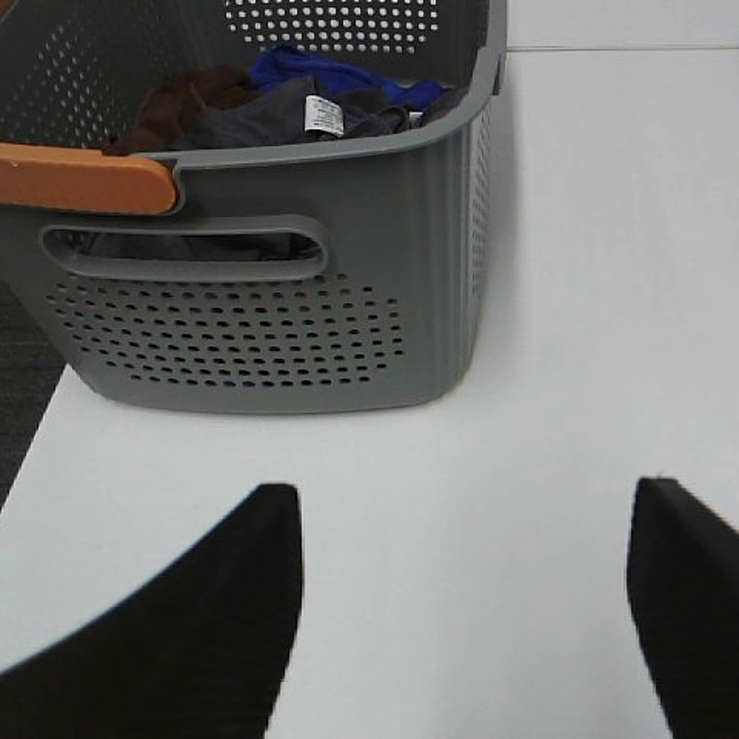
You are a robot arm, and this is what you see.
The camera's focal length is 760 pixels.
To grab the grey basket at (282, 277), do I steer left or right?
left
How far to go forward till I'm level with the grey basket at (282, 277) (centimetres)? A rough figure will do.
22 cm
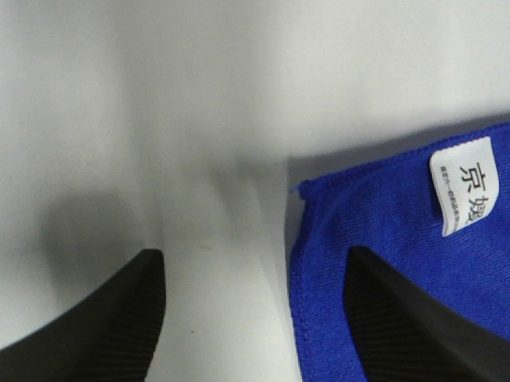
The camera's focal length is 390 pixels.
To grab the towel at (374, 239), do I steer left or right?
right
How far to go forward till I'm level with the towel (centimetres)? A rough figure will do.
2 cm
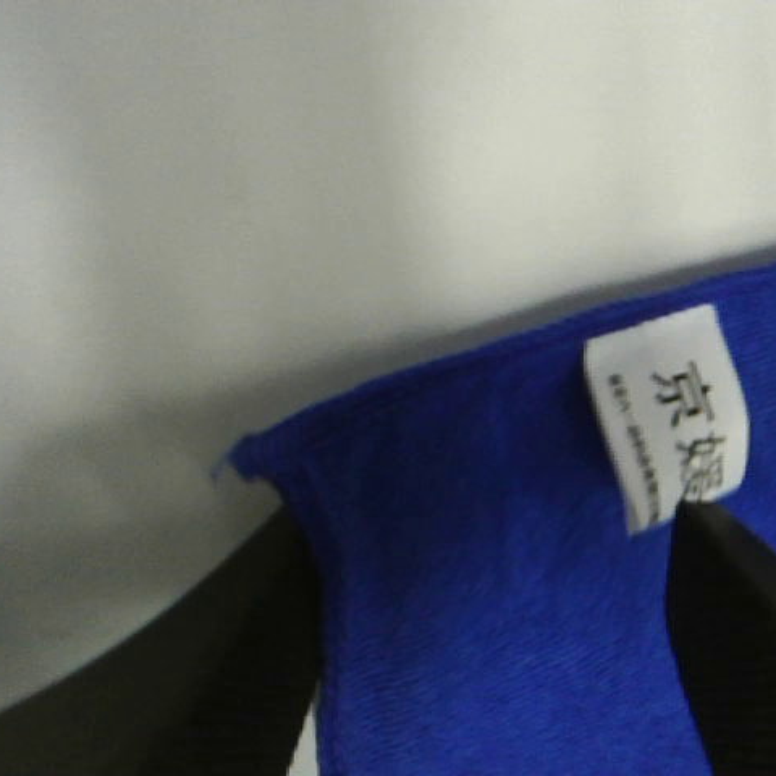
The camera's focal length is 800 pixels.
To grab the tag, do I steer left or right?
right
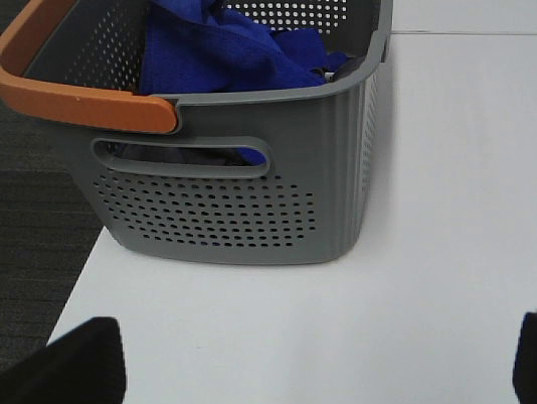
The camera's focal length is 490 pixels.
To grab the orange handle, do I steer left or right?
left
